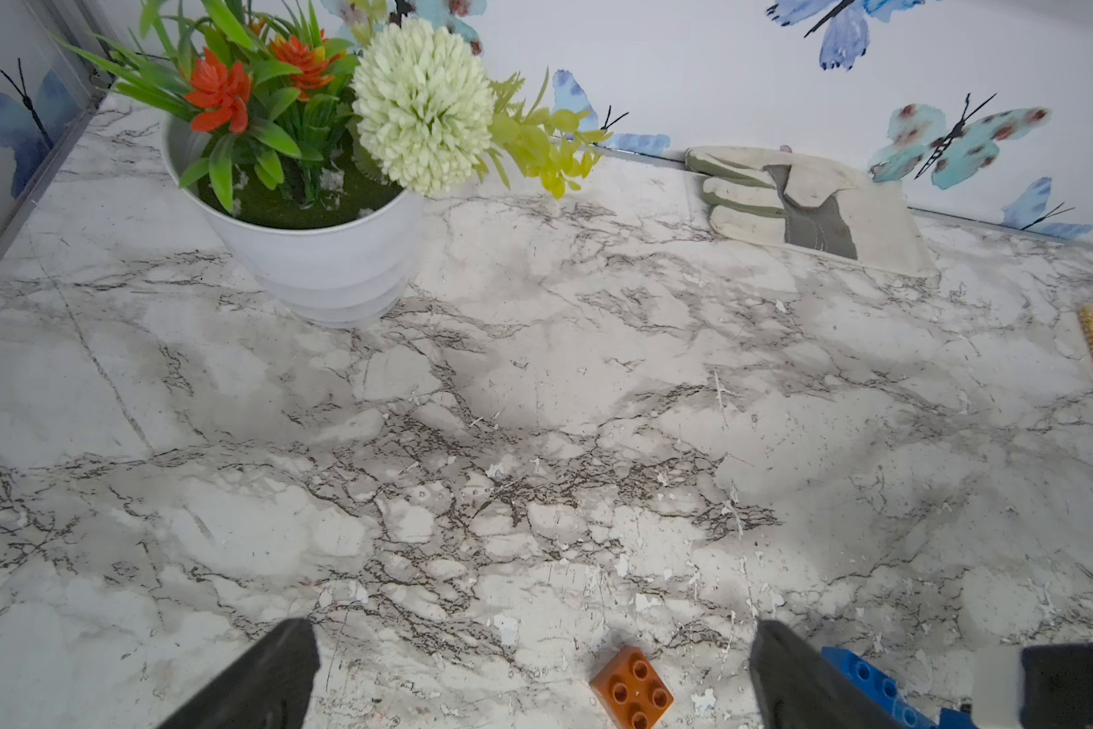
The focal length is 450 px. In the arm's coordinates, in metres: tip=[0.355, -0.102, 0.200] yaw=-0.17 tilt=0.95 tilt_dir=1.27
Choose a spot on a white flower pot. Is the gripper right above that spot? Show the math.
White flower pot: pixel (340, 272)
Going straight down, the gripper lands at: (466, 632)
Offset right in the picture: about -0.084 m
Offset up in the picture: about 0.165 m
Picture right, in the arm's axes = (cos(yaw), sin(yaw)) = (cos(-0.17), sin(-0.17)) = (0.986, -0.169)
Picture up, in the arm's axes = (-sin(yaw), cos(yaw)) = (0.169, 0.986)
Move = offset right * picture right + offset up * picture up = -0.084 * (0.986, -0.169) + 0.165 * (0.169, 0.986) = (-0.055, 0.177) m
New position = tip + move = (0.355, -0.102) + (-0.055, 0.177) = (0.300, 0.075) m
Length of the move = sqrt((-0.055)^2 + 0.177^2) = 0.185 m
Lined up (within 0.02 m)? 0.185 >= 0.02, so no
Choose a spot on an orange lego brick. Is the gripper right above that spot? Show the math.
Orange lego brick: pixel (637, 699)
Going straight down, the gripper lands at: (466, 632)
Offset right in the picture: about 0.092 m
Offset up in the picture: about -0.030 m
Picture right, in the arm's axes = (cos(yaw), sin(yaw)) = (cos(-0.17), sin(-0.17)) = (0.986, -0.169)
Picture up, in the arm's axes = (-sin(yaw), cos(yaw)) = (0.169, 0.986)
Move = offset right * picture right + offset up * picture up = 0.092 * (0.986, -0.169) + (-0.030) * (0.169, 0.986) = (0.086, -0.045) m
New position = tip + move = (0.355, -0.102) + (0.086, -0.045) = (0.441, -0.147) m
Length of the move = sqrt(0.086^2 + (-0.045)^2) = 0.097 m
Lined up (within 0.02 m)? 0.097 >= 0.02, so no
